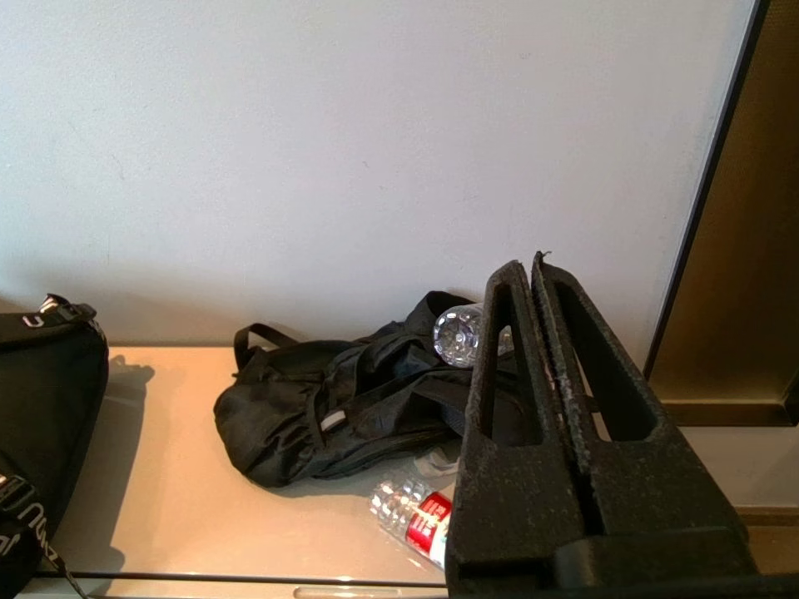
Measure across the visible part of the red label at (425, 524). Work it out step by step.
Real size ≈ 6.7 cm
Edge pixels: (415, 548), (440, 494)
Size in pixels = √((440 − 415)² + (548 − 494)²) = 60 px
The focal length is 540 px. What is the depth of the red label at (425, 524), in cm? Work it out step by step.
Distance = focal length × real size ÷ size in pixels = 540 × 6.7 ÷ 60 = 60.3 cm
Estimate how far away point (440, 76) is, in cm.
58.6
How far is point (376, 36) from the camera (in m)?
0.558
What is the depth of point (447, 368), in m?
0.675
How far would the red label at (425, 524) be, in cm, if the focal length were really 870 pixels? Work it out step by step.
Distance = focal length × real size ÷ size in pixels = 870 × 6.7 ÷ 60 = 97.2 cm
